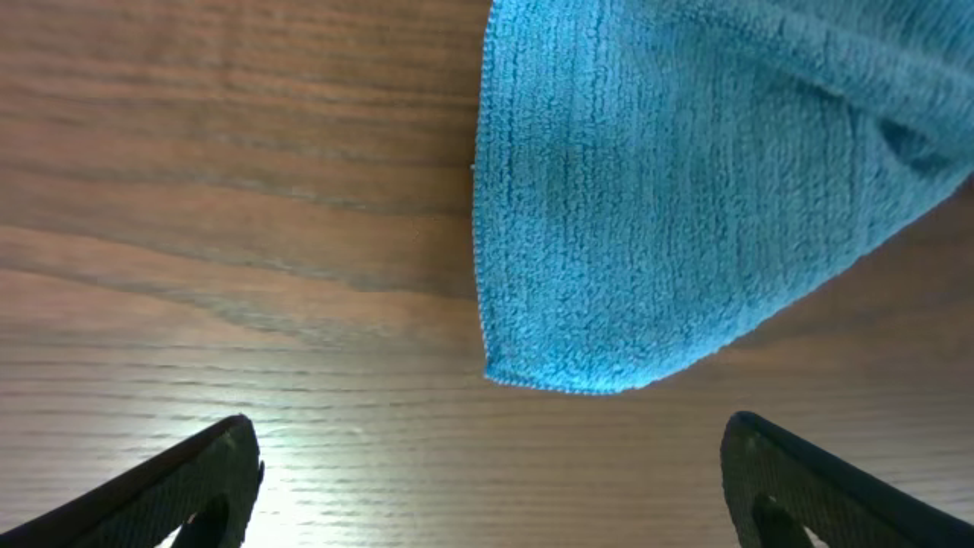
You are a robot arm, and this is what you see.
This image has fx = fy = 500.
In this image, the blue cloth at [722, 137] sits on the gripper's right.
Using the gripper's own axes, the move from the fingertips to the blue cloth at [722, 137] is 8.2 cm to the right, 4.3 cm up and 10.1 cm forward.
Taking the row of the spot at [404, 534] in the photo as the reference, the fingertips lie above it.
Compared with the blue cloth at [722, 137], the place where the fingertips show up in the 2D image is lower.
